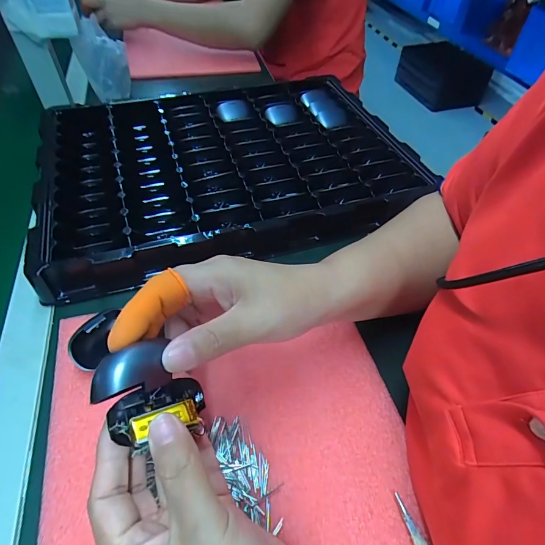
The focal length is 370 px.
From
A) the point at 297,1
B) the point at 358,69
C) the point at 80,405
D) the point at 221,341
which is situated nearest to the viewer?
the point at 221,341

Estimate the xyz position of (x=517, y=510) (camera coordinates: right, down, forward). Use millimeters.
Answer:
(108, 105, 161)

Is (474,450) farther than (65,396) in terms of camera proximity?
No

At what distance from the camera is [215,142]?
0.502 meters

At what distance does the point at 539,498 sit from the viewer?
0.156 meters

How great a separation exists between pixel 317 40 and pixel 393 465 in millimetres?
999

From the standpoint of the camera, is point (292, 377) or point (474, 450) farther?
point (292, 377)

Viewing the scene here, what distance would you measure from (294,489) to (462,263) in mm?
192

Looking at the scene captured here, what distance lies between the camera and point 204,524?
16.3 cm

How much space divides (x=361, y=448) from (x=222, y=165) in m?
0.358

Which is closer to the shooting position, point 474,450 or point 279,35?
point 474,450

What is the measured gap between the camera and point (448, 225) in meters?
0.312

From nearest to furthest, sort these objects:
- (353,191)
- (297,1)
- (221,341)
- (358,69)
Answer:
(221,341)
(353,191)
(297,1)
(358,69)

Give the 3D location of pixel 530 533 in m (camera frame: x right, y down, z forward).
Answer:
(0.109, 0.110, 0.154)

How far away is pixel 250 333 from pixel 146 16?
2.676 feet

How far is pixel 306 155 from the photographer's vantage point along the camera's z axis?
1.613 feet

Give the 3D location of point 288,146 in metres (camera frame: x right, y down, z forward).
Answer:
(0.022, -0.172, 0.500)

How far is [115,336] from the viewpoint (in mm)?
209

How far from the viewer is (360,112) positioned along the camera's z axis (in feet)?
1.848

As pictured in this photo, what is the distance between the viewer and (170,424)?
0.190 metres

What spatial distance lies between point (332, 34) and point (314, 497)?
1058 millimetres

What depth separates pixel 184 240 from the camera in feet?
1.194

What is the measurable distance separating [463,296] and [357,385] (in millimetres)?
132
